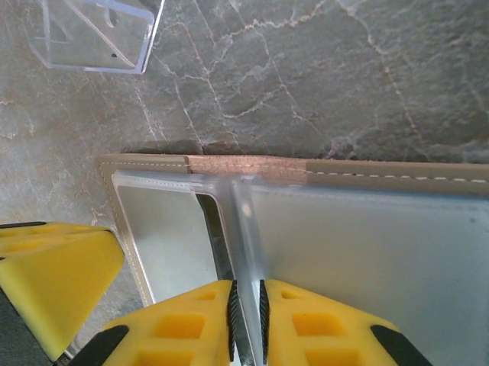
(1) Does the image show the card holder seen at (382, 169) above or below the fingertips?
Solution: above
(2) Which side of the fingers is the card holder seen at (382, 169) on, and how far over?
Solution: right 0.030 m
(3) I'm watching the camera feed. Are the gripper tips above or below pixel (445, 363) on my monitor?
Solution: above
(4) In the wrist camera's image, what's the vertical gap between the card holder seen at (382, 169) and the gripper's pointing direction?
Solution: up 0.045 m
